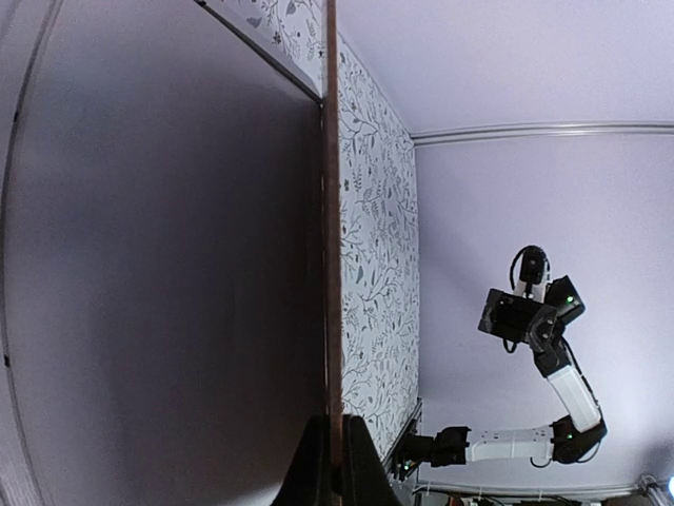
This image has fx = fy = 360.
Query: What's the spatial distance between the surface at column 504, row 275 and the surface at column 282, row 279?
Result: 748 mm.
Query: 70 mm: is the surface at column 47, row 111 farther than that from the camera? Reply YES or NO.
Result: YES.
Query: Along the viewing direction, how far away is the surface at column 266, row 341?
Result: 284 mm.
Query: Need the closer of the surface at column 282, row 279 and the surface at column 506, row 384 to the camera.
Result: The surface at column 282, row 279.
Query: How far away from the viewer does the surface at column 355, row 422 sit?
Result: 86 mm.
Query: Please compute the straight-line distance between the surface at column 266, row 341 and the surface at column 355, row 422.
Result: 209 mm.
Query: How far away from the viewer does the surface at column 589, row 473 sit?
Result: 705 mm.
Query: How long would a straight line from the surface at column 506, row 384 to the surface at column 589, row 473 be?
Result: 412 mm.
